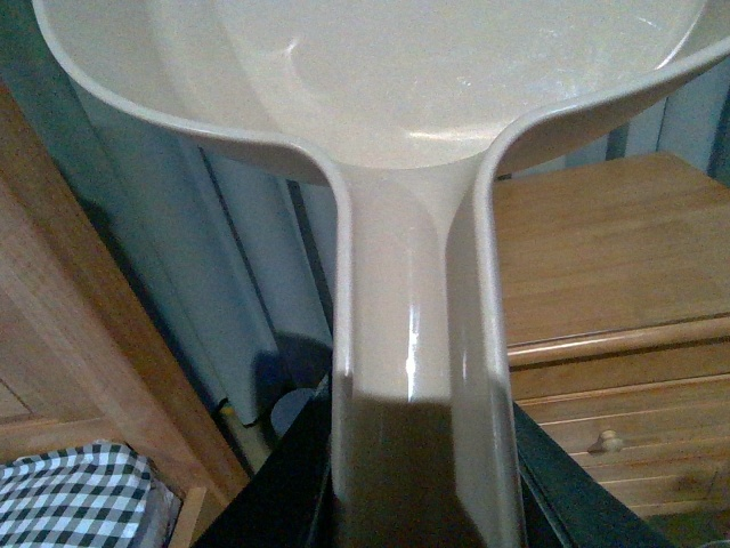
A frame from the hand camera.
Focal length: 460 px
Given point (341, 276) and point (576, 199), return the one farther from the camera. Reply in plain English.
It's point (576, 199).
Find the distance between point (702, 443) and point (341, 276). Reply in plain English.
Straight line: 67.9 centimetres.
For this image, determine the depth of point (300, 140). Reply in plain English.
Somewhere near 9.0 centimetres.
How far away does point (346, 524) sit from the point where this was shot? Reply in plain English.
Point (346, 524) sits about 6.8 centimetres away.
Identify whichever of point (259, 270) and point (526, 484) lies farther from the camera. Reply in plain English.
Point (259, 270) is further away.
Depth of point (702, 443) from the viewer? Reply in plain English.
The camera is 56.6 centimetres from point (702, 443).
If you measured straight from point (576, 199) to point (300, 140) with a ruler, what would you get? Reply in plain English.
I'd say 71.5 centimetres.
